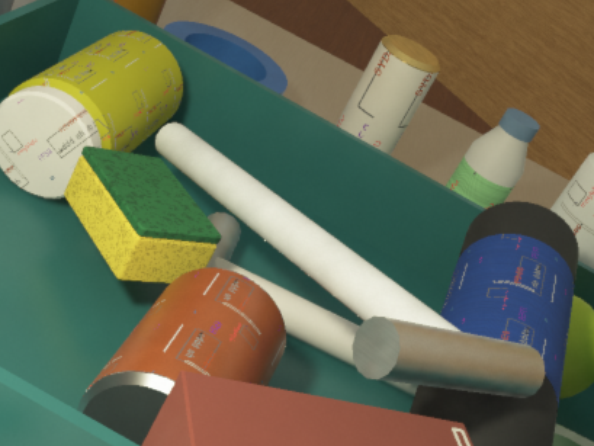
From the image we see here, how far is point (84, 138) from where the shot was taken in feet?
1.87

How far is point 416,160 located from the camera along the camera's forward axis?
93.5cm

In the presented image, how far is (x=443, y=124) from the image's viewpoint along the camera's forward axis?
105.3 cm

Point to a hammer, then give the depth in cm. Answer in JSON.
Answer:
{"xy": [360, 288], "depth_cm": 46.9}

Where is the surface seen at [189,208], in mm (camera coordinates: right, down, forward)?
(-63, -9, 555)

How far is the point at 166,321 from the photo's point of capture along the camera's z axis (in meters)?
0.45

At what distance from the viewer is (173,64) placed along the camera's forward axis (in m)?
0.69

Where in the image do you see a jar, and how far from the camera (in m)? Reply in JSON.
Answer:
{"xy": [84, 109], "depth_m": 0.575}

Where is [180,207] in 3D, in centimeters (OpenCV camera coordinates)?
(-6.8, -0.9, 55.1)

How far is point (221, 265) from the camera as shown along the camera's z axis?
0.59m

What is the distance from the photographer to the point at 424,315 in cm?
44.3

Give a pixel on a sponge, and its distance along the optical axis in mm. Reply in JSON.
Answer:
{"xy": [140, 215], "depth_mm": 517}

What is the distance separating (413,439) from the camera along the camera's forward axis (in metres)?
0.29
